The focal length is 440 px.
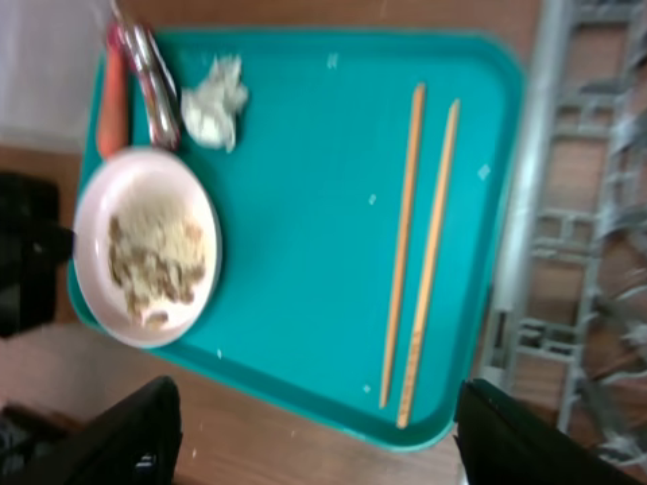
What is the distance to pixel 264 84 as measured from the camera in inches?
14.99

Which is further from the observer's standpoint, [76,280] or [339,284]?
[76,280]

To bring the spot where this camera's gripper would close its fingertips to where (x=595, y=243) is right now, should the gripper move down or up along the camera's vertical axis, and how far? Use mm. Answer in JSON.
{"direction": "up", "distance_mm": 34}

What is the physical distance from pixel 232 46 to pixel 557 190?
291 millimetres

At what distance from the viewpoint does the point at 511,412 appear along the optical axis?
74 mm

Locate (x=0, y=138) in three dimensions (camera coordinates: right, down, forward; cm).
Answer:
(-40.4, -13.1, 53.7)

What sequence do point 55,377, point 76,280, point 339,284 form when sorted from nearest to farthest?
point 339,284 → point 76,280 → point 55,377

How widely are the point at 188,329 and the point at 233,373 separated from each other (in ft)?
0.188

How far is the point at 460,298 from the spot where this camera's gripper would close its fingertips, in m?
0.241

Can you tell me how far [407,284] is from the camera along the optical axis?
0.329 m

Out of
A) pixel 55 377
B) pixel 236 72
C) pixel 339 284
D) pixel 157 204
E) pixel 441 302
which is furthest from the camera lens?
pixel 55 377

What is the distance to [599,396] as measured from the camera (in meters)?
0.263

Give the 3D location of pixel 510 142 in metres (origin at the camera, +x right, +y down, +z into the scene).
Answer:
(0.125, -0.067, 0.292)

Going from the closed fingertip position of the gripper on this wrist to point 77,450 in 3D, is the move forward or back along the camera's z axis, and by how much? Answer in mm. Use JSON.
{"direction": "back", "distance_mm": 34}

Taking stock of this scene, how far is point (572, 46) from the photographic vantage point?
0.920 ft

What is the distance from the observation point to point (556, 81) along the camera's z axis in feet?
0.668

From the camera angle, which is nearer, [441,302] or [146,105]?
[441,302]

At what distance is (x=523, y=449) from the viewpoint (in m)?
0.066

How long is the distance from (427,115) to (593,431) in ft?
0.781

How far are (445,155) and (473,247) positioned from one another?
0.069 m

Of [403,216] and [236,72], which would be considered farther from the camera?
[236,72]

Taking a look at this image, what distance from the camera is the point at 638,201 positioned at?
265 mm

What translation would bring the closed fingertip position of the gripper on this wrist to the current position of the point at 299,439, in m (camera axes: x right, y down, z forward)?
(-0.019, 0.134, 0.278)

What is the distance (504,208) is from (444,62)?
0.116 meters

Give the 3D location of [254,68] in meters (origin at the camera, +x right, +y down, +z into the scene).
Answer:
(-0.061, -0.155, 0.385)

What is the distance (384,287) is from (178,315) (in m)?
0.203

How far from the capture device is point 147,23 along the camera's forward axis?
1.446ft
